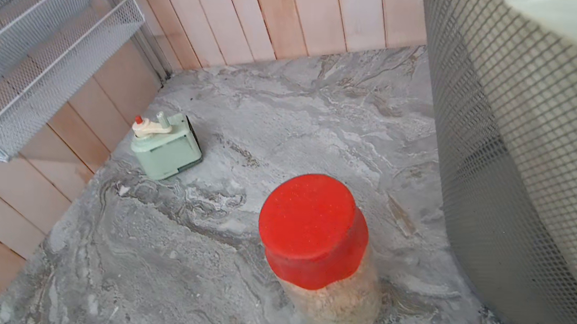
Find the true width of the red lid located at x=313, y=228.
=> 64 millimetres
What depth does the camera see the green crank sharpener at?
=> 493 millimetres
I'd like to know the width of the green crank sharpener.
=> 88 millimetres
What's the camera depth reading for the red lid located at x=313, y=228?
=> 223 millimetres
